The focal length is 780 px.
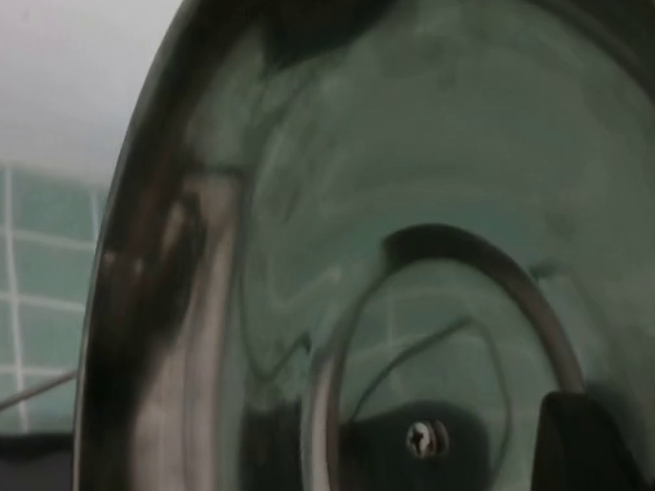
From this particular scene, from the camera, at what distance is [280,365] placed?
0.728 ft

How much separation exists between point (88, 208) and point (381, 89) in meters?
0.369

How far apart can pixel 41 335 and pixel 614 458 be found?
1.277 feet

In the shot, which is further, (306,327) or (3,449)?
(3,449)

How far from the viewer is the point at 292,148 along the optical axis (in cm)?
20.7

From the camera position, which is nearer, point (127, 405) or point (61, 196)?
point (127, 405)

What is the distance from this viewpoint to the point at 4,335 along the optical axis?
1.365 feet

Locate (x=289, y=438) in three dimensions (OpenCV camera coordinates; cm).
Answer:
(-1.1, 5.4, 21.8)

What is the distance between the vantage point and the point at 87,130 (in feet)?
1.576

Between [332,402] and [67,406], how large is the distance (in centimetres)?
24.6

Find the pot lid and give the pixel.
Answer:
[432, 266]

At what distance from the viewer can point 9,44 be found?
0.412 metres

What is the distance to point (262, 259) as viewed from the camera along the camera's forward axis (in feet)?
0.725

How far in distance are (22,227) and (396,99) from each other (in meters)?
0.348

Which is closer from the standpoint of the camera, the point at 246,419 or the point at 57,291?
the point at 246,419

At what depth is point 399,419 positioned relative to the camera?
196 mm

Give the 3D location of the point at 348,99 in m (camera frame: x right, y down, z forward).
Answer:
(0.005, -0.036, 0.193)

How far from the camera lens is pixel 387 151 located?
0.611ft
